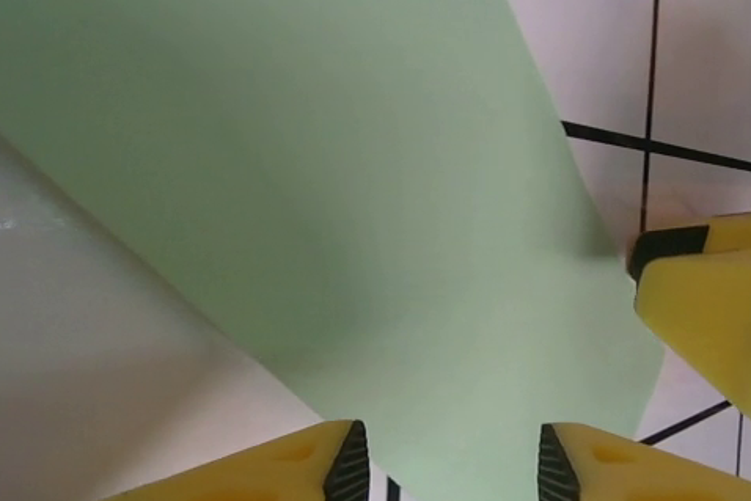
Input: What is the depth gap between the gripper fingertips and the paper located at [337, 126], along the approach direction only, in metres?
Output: 0.044 metres from the fingertips.
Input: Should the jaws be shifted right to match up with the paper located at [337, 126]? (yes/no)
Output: No.
